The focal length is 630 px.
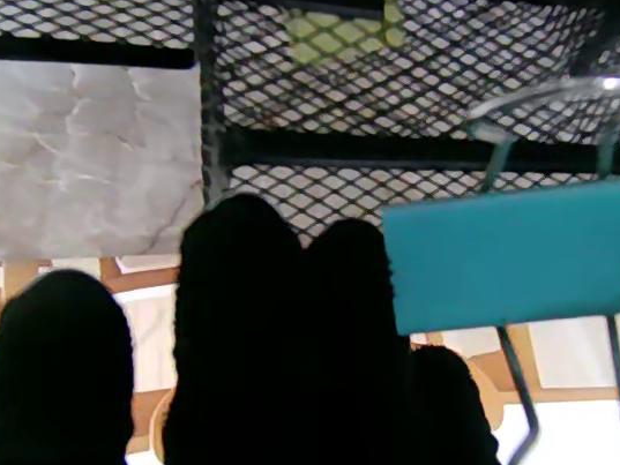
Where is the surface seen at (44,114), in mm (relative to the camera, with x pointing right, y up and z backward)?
(-94, 42, -241)

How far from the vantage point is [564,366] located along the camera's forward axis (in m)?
0.337

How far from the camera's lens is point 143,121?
0.248m

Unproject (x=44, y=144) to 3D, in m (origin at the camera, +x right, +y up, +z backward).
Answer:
(-0.101, 0.033, -0.258)

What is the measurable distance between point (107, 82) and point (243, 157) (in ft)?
0.499

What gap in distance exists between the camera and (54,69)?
219 mm

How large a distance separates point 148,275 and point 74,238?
0.046 m

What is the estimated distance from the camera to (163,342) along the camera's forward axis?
34.4 cm

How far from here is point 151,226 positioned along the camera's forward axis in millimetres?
332

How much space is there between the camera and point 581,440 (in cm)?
31.2

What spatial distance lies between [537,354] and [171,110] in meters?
0.233

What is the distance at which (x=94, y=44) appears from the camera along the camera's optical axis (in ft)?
0.500

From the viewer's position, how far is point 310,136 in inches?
3.67

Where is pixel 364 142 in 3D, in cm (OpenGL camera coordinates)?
(0.8, 1.3, -9.4)

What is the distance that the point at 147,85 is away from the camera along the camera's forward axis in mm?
229
